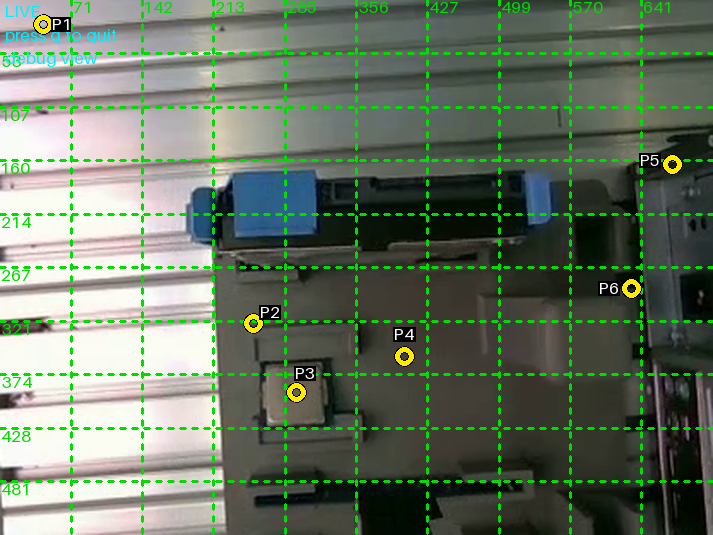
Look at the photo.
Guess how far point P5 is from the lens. About 33.0 cm
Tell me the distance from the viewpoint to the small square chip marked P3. About 35.4 cm
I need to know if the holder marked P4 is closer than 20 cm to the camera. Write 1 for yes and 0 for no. 0
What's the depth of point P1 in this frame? About 37.2 cm
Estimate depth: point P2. About 36.3 cm
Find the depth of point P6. About 37.8 cm
